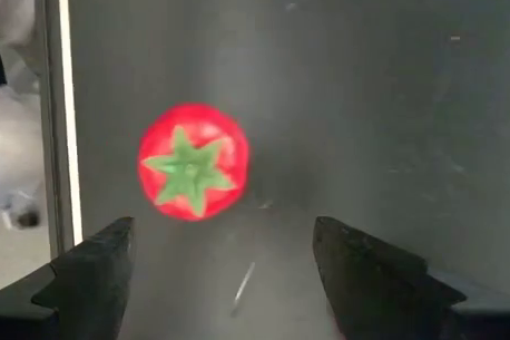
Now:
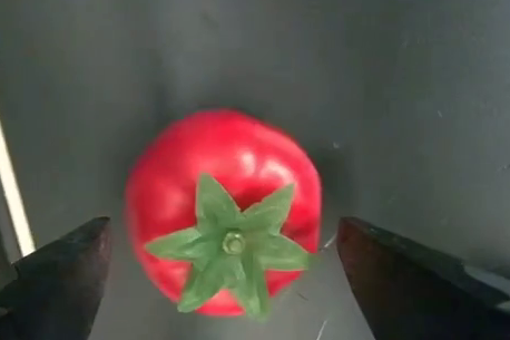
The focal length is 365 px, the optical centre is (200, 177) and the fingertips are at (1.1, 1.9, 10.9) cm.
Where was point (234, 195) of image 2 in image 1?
[193, 141]
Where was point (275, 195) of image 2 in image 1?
[213, 144]
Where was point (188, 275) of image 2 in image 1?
[164, 181]
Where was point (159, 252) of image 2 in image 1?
[151, 165]
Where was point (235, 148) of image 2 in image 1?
[200, 121]
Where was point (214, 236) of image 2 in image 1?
[180, 163]
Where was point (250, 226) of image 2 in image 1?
[198, 159]
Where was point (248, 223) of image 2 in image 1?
[198, 157]
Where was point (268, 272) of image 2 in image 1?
[207, 190]
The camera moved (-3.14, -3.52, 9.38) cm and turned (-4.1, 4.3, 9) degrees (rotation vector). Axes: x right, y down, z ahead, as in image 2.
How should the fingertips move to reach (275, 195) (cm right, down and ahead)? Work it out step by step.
Same point in image 1: (213, 144)
Lens distortion: small
With the camera's turn undone = (213, 144) rotated by (4.1, -4.3, -9) degrees = (178, 118)
Shift in x = 178 - 275 = -97 px
Pixels from centre = 178 - 200 = -22 px
Depth = (focal length × move right - pixels from centre × move ahead) / shift = (365 × (-3.14) - (-22) × 9.38) / (-97) = (-1146.1 - (-206.36)) / (-97) = -939.74 / (-97) = 9.7 cm
Right of the camera = (x - centre x) × depth / focal length = (275 - 200) × 9.7 / 365 = 2.0 cm
Down from the camera = (y - centre y) × depth / focal length = (195 - 177) × 9.7 / 365 = 0.5 cm
Offset = (right, down, depth) - fingertips = (2.0, 0.5, 9.7) - (1.1, 1.9, 10.9) = (0.9, -1.4, -1.2) cm
Between the fingers? maybe
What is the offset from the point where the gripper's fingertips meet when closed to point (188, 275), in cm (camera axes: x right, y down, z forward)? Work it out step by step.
Same point in image 1: (164, 181)
Lens distortion: small
With the camera's turn undone = (164, 181) rotated by (4.1, -4.3, -9) degrees = (135, 163)
Shift in y = 163 - 275 = -112 px
Pixels from centre = 163 - 177 = -14 px
Depth = (focal length × move down - pixels from centre × move ahead) / shift = (365 × (-3.52) - (-14) × 9.38) / (-112) = (-1284.8 - (-131.32)) / (-112) = -1153.48 / (-112) = 10.3 cm
Right of the camera = (x - centre x) × depth / focal length = (188 - 200) × 10.3 / 365 = -0.3 cm
Down from the camera = (y - centre y) × depth / focal length = (275 - 177) × 10.3 / 365 = 2.8 cm
Offset = (right, down, depth) - fingertips = (-0.3, 2.8, 10.3) - (1.1, 1.9, 10.9) = (-1.4, 0.9, -0.6) cm
Between the fingers? yes
